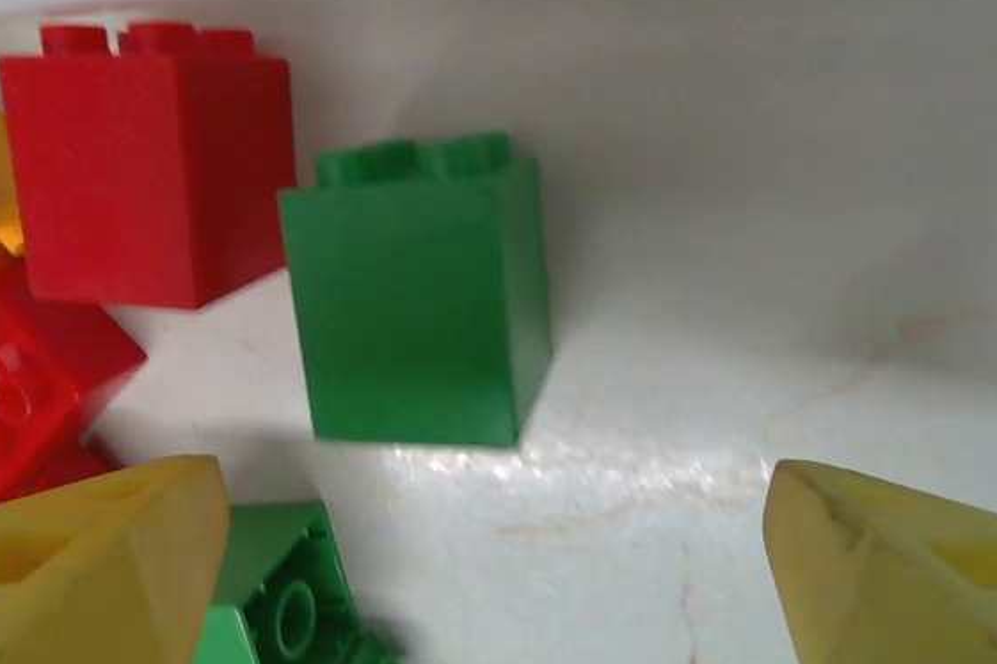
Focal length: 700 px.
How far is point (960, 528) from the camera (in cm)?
7.2
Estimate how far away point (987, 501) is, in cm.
11.3
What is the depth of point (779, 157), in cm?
10.9
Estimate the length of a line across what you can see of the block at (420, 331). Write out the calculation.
Physical span: about 4.7 cm
Opposite edges: (404, 140), (430, 442)
Span in pixels = sqrt((430 - 404)^2 + (442 - 140)^2) = 303 px
